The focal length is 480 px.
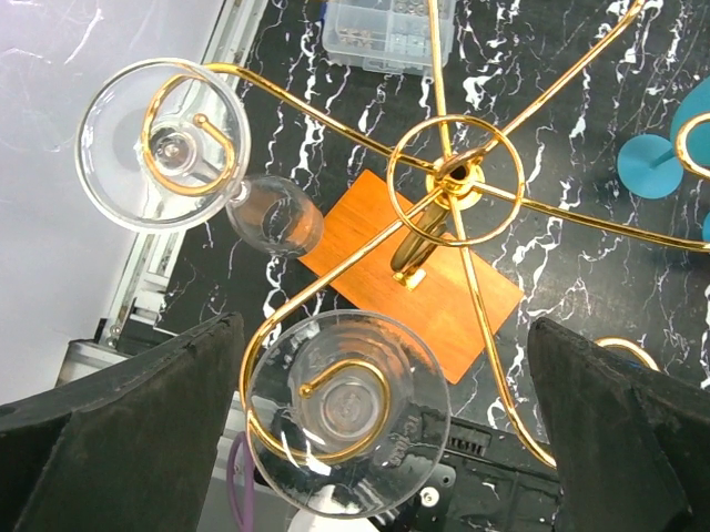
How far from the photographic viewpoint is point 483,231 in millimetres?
512

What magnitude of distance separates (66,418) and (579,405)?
0.101m

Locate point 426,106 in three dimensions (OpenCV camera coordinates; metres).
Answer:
(0.081, -0.178, 0.534)

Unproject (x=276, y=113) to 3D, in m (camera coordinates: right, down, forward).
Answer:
(-0.086, -0.169, 0.542)

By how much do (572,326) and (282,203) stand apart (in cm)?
34.7

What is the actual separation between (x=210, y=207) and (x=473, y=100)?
425mm

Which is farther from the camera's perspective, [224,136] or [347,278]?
[347,278]

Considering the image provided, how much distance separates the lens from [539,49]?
0.535m

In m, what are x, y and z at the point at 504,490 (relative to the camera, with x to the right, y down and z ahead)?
(0.154, 0.231, 0.479)

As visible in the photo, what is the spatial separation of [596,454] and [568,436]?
1.5 cm

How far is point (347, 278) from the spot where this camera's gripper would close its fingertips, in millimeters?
344

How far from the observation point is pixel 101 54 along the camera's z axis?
436 millimetres

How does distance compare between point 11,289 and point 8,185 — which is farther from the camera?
point 11,289

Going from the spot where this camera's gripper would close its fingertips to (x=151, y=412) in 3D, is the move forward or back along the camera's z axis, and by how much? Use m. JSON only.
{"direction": "back", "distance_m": 0.052}

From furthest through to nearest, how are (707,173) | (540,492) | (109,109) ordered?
(540,492)
(109,109)
(707,173)

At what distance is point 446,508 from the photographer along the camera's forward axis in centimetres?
47.6

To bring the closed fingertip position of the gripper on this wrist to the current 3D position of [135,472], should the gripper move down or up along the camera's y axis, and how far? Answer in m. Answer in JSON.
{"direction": "down", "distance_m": 0.019}

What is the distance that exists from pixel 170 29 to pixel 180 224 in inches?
16.86

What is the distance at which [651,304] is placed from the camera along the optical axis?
0.492 m

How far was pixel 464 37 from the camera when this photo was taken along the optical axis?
21.32 inches

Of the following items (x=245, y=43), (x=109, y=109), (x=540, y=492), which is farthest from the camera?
(x=245, y=43)

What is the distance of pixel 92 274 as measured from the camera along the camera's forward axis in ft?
1.715

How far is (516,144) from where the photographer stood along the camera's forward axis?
522 millimetres

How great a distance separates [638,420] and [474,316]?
406mm

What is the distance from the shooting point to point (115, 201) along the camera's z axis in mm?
193

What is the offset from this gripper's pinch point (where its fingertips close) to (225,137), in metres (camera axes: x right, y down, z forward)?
(-0.060, -0.070, 0.045)
